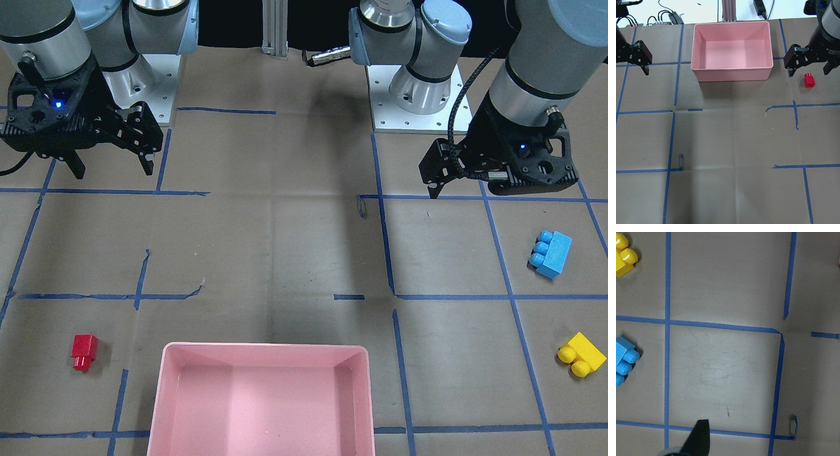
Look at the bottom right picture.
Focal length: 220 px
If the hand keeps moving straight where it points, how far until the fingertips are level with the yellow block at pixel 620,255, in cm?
25.7 cm.

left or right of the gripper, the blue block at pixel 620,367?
Left.

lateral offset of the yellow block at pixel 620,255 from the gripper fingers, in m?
Left by 0.270 m.

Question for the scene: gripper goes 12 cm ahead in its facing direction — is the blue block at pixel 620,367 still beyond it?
Yep.

